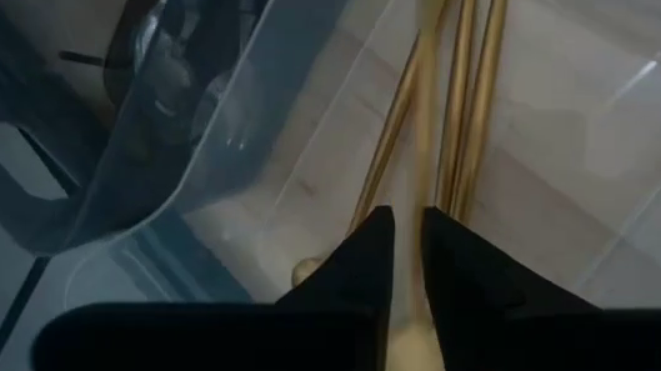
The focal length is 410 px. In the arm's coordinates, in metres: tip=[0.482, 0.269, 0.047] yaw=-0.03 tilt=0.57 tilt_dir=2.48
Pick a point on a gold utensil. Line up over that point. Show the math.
Gold utensil: at (426, 116)
Where the gripper would land: (460, 206)
Error right in the image ≈ -0.014 m
Error up in the image ≈ 0.034 m
Image right, in the arm's axes = (cos(yaw), sin(yaw)) = (cos(-0.03), sin(-0.03)) = (1.000, -0.030)
Image up, in the arm's axes = (-sin(yaw), cos(yaw)) = (0.030, 1.000)
Move = error right · image right + error up · image up = -0.014 · (1.000, -0.030) + 0.034 · (0.030, 1.000) = (-0.013, 0.034) m
New position = tip + move = (0.482, 0.269) + (-0.013, 0.034) = (0.469, 0.303) m
Length of the move = √((-0.013)² + 0.034²) = 0.036 m
Lined up to begin with (within 0.02 m)? 0.036 ≥ 0.02, so no
